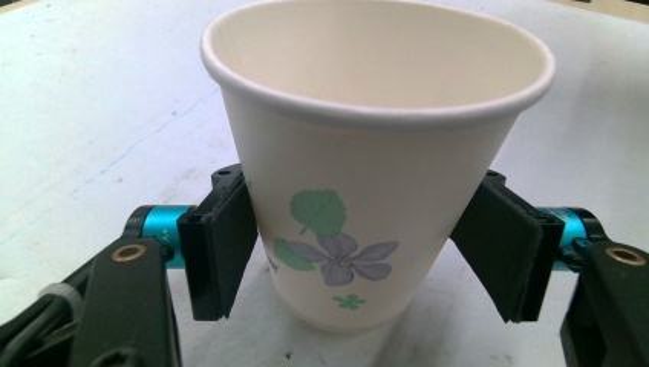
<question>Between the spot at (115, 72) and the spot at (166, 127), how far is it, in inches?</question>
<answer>2.7 in</answer>
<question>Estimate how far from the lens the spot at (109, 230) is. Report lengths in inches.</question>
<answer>5.2 in</answer>
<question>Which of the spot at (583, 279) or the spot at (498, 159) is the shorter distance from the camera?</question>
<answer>the spot at (583, 279)</answer>
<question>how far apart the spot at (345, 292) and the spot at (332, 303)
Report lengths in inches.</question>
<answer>0.3 in</answer>
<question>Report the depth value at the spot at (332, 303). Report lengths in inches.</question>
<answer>3.3 in</answer>
